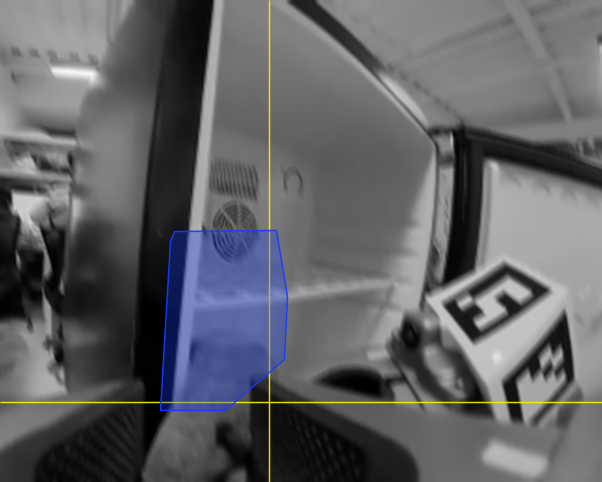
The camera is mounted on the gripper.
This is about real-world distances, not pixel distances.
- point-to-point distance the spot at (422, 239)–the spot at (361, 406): 37.6 cm
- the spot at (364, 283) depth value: 35.2 cm
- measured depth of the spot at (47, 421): 5.0 cm
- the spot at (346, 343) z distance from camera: 46.6 cm
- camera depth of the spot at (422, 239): 41.2 cm
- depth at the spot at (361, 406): 7.1 cm
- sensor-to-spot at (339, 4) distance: 199.6 cm
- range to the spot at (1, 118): 186.5 cm
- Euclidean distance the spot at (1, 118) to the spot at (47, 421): 409.8 cm
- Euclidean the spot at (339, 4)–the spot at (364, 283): 257.8 cm
